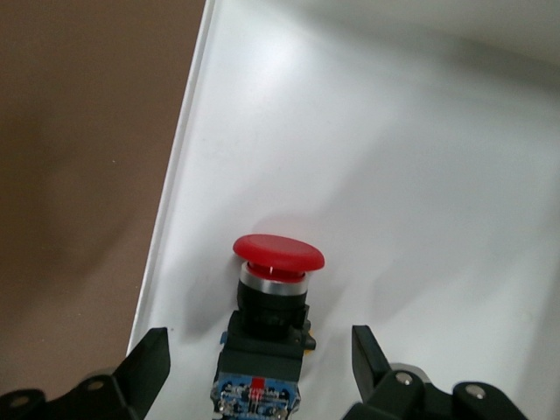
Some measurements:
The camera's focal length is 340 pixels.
the spot at pixel (298, 120) distance from viewpoint	161 mm
depth reading for the spot at pixel (409, 258)	171 mm
camera range gap the spot at pixel (3, 246) over the spot at pixel (392, 273)	132 mm
direct distance the spot at pixel (459, 66)–the spot at pixel (298, 120)	84 mm
greater camera distance (the spot at pixel (54, 391), the spot at pixel (459, 66))	the spot at pixel (54, 391)
